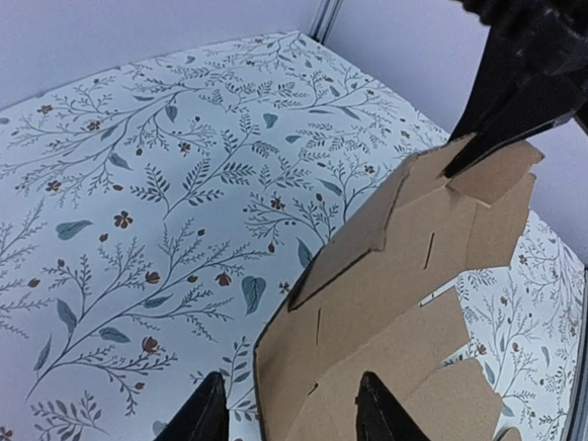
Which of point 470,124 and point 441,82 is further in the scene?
point 441,82

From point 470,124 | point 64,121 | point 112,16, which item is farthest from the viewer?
point 112,16

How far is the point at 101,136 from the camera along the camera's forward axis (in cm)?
31.4

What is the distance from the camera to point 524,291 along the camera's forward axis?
0.362 m

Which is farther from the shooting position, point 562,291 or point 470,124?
point 562,291

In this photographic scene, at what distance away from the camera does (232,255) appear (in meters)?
0.280

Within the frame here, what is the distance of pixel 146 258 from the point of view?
0.836 ft

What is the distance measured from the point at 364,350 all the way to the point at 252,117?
0.286 m

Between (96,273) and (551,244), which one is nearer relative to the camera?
(96,273)

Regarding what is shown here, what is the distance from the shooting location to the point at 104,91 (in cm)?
35.6

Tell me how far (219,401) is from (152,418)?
0.491ft

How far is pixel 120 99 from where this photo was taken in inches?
13.97

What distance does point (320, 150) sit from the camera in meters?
0.398

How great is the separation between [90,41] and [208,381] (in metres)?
0.427

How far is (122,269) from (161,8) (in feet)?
1.148

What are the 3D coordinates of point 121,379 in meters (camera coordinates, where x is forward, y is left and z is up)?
(0.195, 0.115, -0.108)

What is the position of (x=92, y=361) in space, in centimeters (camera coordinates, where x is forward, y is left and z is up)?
(19.5, 13.7, -9.7)

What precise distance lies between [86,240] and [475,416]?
1.201ft

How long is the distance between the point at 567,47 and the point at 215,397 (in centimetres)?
11.3

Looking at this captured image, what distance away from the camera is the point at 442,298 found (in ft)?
1.001

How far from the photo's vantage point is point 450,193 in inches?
7.70

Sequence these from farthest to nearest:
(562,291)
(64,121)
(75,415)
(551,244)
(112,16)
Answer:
(551,244) → (562,291) → (112,16) → (64,121) → (75,415)

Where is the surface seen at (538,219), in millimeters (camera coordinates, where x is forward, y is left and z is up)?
(476, -408, -2)
